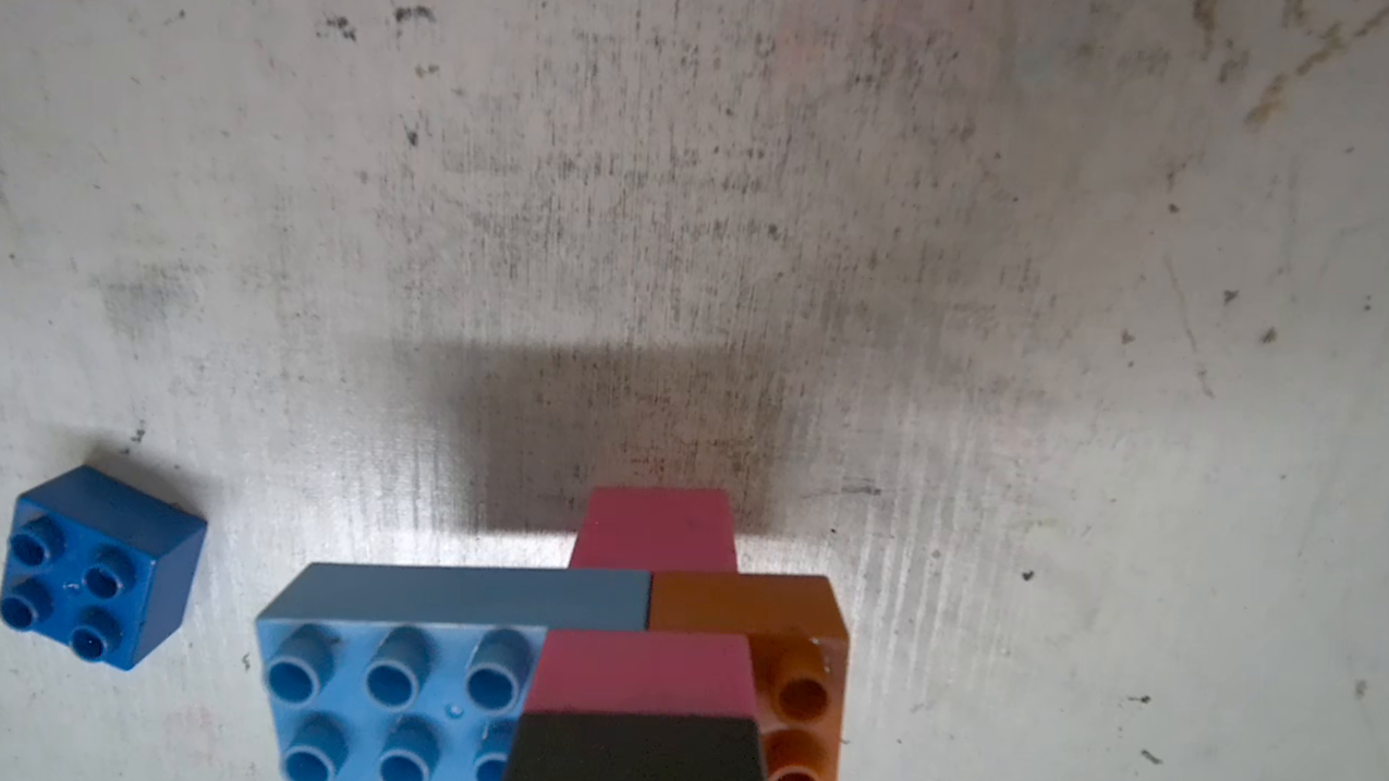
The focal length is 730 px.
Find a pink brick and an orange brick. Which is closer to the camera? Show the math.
Pink brick: at (648, 528), depth ≈ 14.7 cm
Orange brick: at (779, 610), depth ≈ 11.9 cm
Compare the depths: 11.9 < 14.7
Closer to the camera: orange brick
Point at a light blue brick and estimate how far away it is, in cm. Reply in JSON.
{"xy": [393, 650], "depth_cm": 11.3}
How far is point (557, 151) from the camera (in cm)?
14.9
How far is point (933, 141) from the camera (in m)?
0.15
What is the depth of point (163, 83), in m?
0.15
